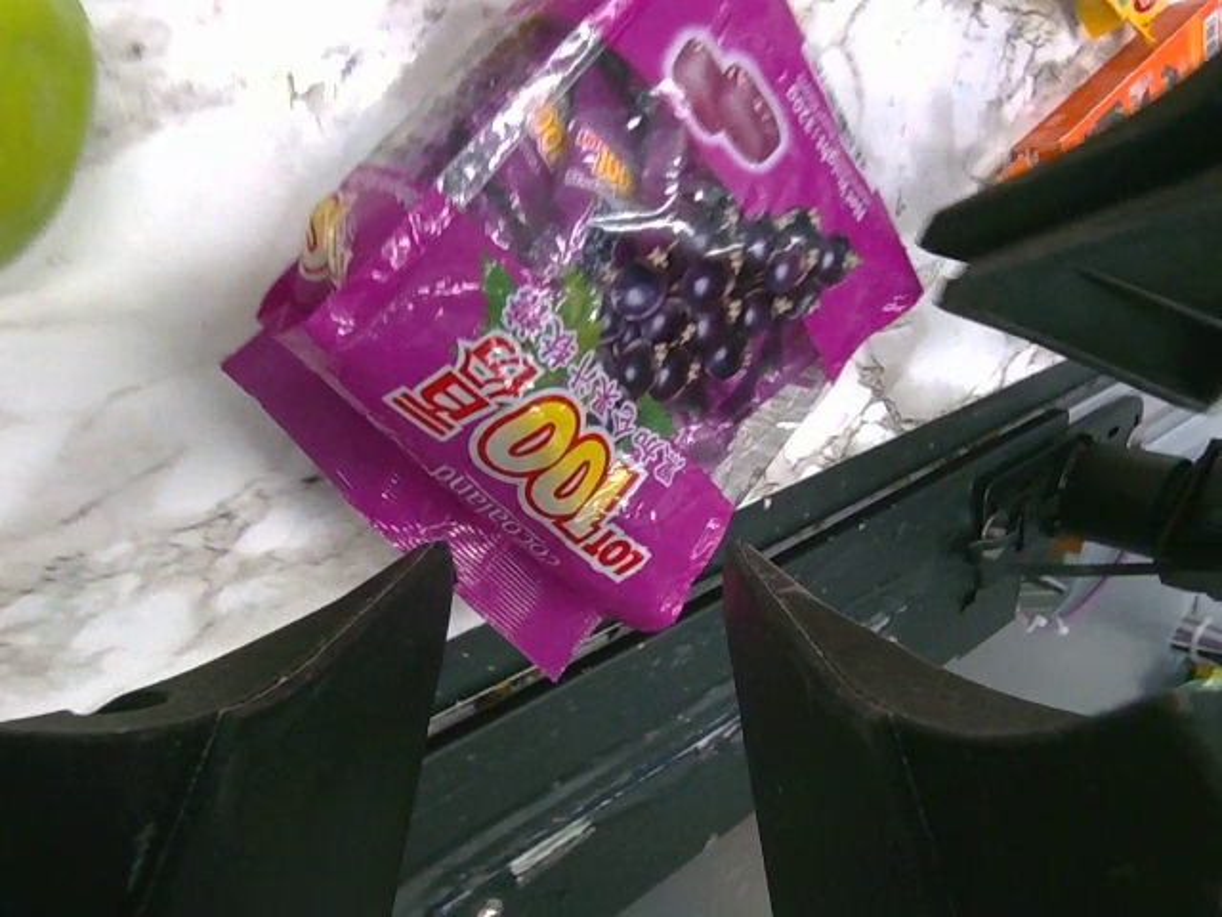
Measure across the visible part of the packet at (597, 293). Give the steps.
Actual size: about 15.8 cm
Opposite edges: (389, 539), (801, 54)
Size in pixels = sqrt((801 - 389)^2 + (539 - 54)^2) = 636 px
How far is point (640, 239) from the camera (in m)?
0.170
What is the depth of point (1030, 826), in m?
0.047
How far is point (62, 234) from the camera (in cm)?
16.5
